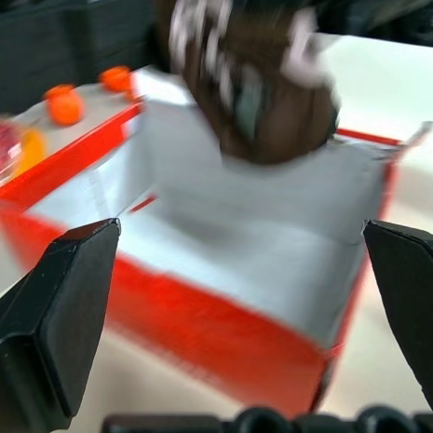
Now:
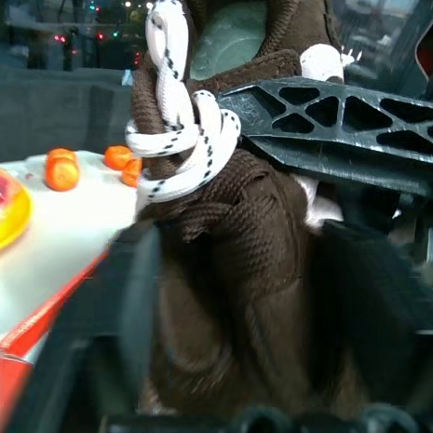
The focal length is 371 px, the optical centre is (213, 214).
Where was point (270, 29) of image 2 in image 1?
out of view
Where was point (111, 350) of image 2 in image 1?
on the gripper
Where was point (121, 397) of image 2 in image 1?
on the gripper
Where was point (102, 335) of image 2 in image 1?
on the gripper
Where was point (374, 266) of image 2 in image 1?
on the gripper
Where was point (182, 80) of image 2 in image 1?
out of view
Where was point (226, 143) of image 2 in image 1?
out of view
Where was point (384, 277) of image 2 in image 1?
on the gripper
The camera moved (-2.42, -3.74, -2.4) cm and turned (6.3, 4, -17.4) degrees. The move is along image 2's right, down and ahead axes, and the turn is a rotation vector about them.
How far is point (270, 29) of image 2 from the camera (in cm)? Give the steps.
Match in image 1: out of view, so can't triangulate
Depth: about 13.2 cm
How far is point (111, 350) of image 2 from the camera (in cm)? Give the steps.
Match in image 1: it moves with the camera, so can't triangulate
Depth: about 6.2 cm
